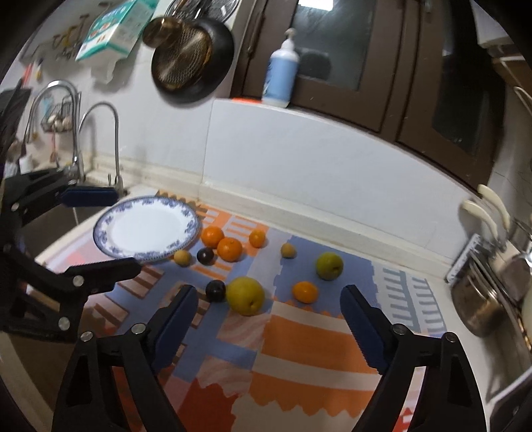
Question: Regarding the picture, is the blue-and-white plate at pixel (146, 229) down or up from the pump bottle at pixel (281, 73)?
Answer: Down.

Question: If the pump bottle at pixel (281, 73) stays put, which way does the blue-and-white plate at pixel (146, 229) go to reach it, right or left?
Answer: Right.

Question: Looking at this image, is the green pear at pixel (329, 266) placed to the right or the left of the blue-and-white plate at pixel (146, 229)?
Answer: Right.

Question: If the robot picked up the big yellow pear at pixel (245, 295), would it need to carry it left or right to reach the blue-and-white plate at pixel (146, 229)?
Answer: Left.

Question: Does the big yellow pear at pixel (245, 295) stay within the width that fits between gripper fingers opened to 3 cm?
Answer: Nope.

